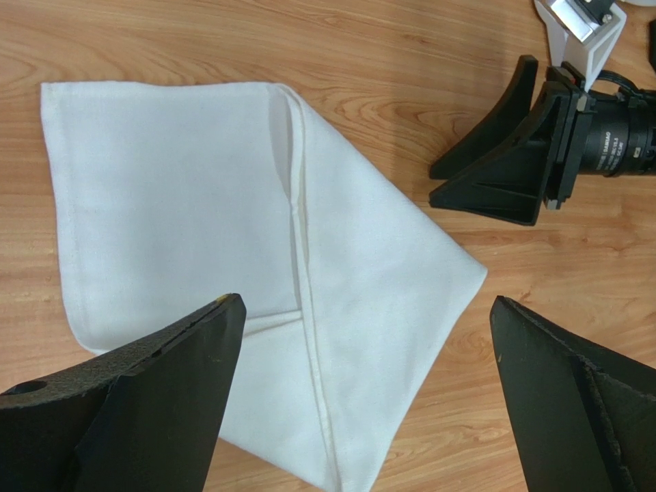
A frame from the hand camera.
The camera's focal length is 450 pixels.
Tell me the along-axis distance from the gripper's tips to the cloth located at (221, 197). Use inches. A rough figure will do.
6

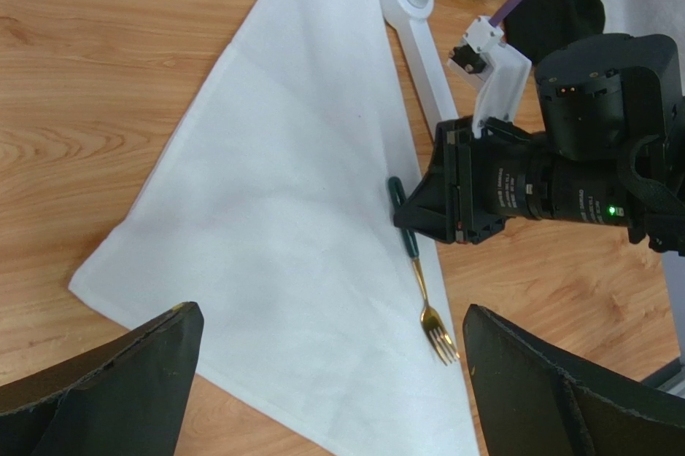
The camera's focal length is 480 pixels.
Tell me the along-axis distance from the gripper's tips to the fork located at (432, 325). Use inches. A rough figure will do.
7

